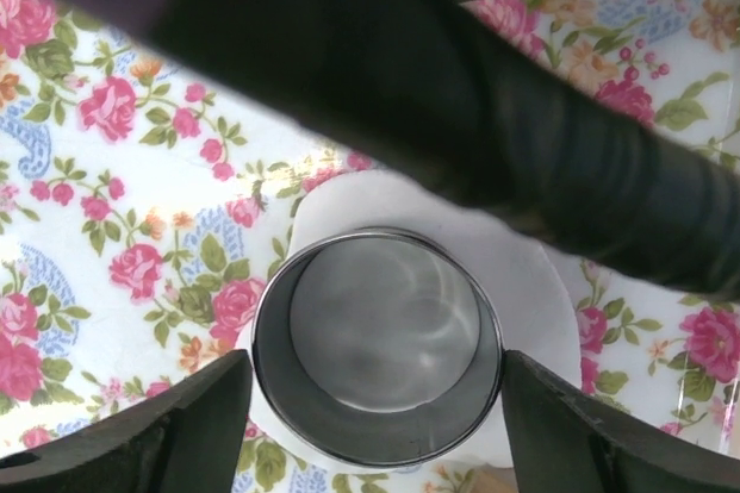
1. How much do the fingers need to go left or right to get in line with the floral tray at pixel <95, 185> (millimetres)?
left by 94
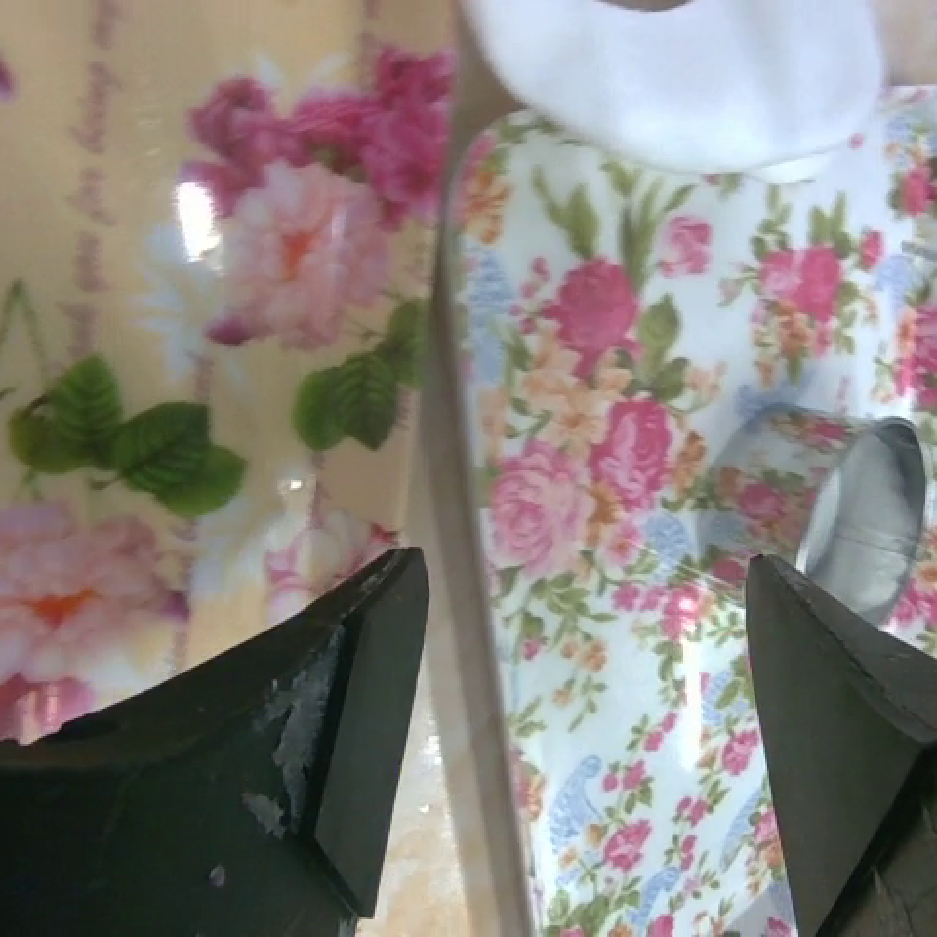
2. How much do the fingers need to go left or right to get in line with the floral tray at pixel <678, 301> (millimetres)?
right by 25
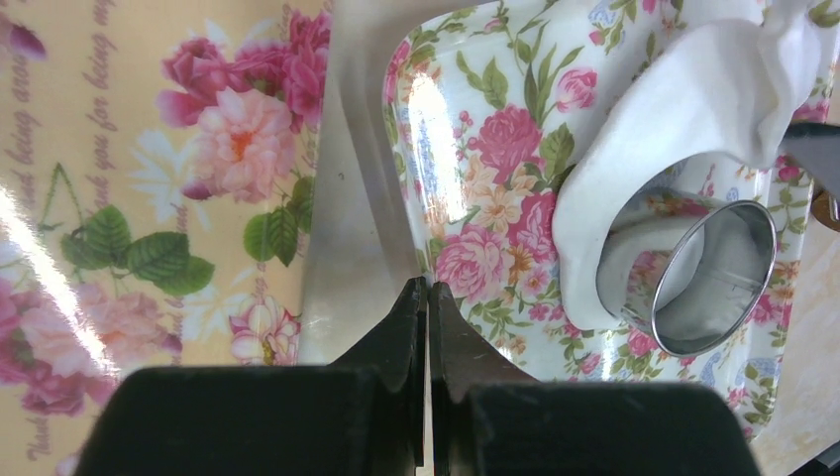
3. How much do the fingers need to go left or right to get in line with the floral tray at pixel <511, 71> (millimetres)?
right by 29
